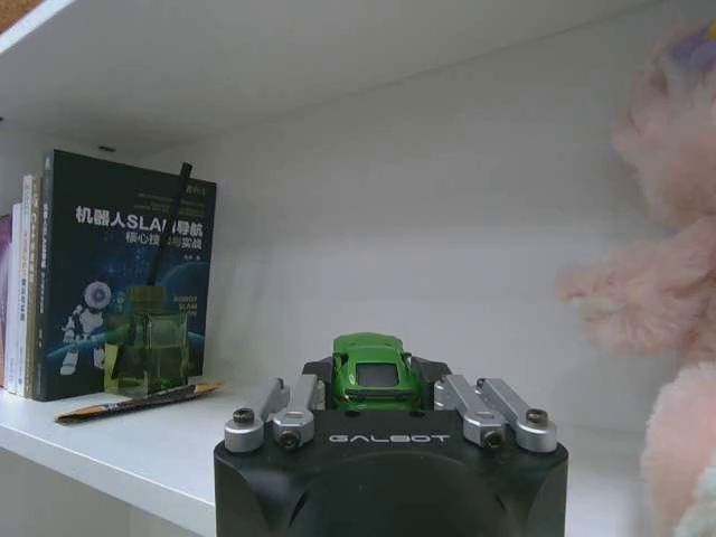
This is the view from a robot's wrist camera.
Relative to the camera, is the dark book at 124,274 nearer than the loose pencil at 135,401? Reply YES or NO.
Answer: NO
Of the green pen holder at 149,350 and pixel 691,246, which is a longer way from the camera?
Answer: green pen holder at 149,350
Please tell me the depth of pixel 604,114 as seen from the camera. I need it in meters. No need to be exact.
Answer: 0.34
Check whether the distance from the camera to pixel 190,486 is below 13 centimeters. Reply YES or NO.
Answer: NO
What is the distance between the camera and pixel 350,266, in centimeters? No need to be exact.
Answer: 46
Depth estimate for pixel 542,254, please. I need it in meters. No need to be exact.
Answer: 0.36
